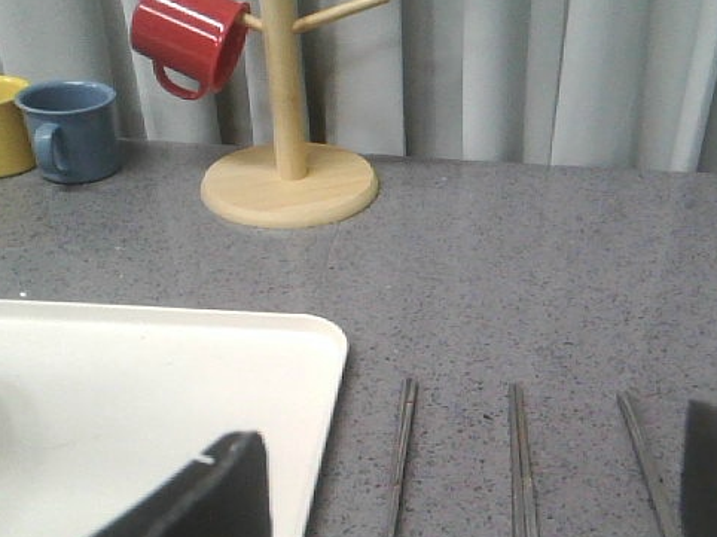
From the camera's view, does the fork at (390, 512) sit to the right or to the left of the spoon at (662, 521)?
Left.
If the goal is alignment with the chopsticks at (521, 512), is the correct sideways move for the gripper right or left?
Right.
